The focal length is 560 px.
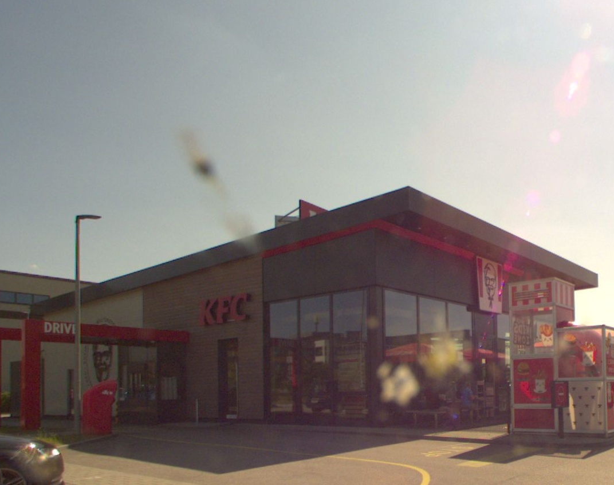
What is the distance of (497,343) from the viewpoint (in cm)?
2053

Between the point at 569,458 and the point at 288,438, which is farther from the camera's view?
the point at 288,438

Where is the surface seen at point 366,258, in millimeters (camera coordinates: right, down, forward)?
(1727, 381, 16738)

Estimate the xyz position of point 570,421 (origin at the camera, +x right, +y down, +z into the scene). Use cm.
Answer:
(590, 387, 1136)

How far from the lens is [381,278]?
16.5 m

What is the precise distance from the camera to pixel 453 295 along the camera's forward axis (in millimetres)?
18812

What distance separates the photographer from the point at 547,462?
27.8 feet

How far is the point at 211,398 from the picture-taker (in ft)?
70.0

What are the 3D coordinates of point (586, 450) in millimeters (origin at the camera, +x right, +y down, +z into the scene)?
(5271, 3825, 9371)

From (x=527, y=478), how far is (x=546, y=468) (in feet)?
3.09

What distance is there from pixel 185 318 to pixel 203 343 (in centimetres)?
110

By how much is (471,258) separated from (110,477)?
14.2 m

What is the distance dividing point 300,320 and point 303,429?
3816 millimetres

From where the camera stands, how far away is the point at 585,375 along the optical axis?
13.0 m

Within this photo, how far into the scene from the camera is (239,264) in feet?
70.0

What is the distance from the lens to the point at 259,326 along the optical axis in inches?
789

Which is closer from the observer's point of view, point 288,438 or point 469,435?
point 469,435

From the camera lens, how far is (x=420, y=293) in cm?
1760

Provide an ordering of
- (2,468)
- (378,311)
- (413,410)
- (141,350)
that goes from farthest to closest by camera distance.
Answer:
1. (141,350)
2. (413,410)
3. (378,311)
4. (2,468)

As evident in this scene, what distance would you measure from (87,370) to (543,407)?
23083 mm

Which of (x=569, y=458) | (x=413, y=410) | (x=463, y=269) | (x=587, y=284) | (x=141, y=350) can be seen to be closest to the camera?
(x=569, y=458)

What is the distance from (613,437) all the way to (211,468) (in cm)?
824

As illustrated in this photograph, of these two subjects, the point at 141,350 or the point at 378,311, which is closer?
the point at 378,311
